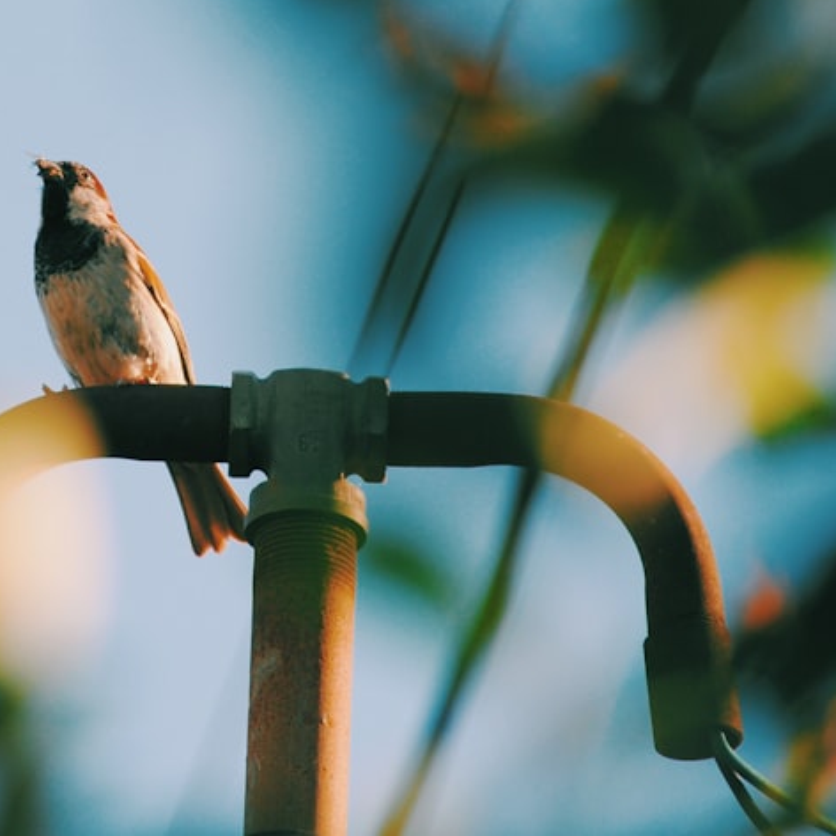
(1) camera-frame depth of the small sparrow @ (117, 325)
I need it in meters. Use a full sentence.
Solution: In this image, the depth of the small sparrow @ (117, 325) is roughly 0.993 meters.
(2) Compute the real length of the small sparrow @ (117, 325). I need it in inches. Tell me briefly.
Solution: Lengthwise, the small sparrow @ (117, 325) comes in at around 5.9 inches.
